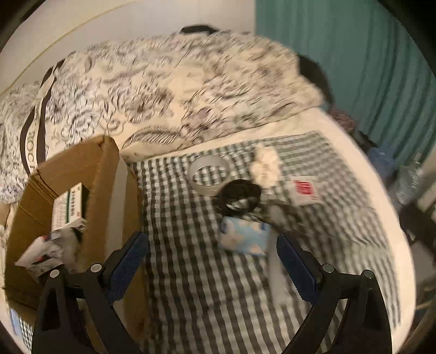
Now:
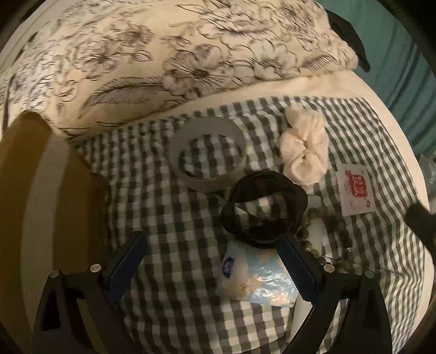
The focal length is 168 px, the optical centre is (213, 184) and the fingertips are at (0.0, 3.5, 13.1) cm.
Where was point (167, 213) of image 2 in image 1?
[187, 208]
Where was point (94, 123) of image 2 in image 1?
[132, 153]
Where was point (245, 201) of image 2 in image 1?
[230, 198]
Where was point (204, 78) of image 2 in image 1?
[205, 130]
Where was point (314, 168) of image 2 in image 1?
[269, 178]
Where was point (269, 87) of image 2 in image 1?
[246, 134]
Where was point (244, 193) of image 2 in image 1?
[229, 194]
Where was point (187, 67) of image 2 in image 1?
[195, 123]
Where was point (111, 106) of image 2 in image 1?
[147, 144]
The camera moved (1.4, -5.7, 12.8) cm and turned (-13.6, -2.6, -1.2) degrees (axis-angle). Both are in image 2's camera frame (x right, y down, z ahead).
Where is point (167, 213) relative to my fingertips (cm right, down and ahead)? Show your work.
Match in image 1: (187, 208)
Lens distortion: small
With the camera's turn undone = (187, 208) rotated by (13.6, 2.6, 1.2) degrees = (195, 167)
Parallax in y = 167 - 213 = -46 px
Pixels from centre = 167 - 184 = -17 px
Depth = (focal length * move down - pixels from centre * move ahead) / parallax = (168 * (-5.7) - (-17) * 12.8) / (-46) = (-957.6 - (-217.6)) / (-46) = -740 / (-46) = 16.1 cm
Right of the camera = (x - centre x) * depth / focal length = (167 - 213) * 16.1 / 168 = -4.4 cm
Down from the camera = (y - centre y) * depth / focal length = (213 - 184) * 16.1 / 168 = 2.8 cm
From the fingertips = (right, down, depth) - fingertips = (-4.4, 2.8, 16.1) - (0.0, 3.5, 13.1) = (-4.4, -0.7, 3.0) cm
Is that point where the fingertips would close? no
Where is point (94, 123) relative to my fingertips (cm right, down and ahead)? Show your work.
Match in image 1: (132, 153)
Lens distortion: too large to triangulate
Depth ≈ 19.5 cm
Right of the camera ≈ -18.1 cm
Down from the camera ≈ -9.4 cm
From the fingertips = (right, down, depth) - fingertips = (-18.1, -9.4, 19.5) - (0.0, 3.5, 13.1) = (-18.1, -12.9, 6.4) cm
Is that point where the fingertips would close? no
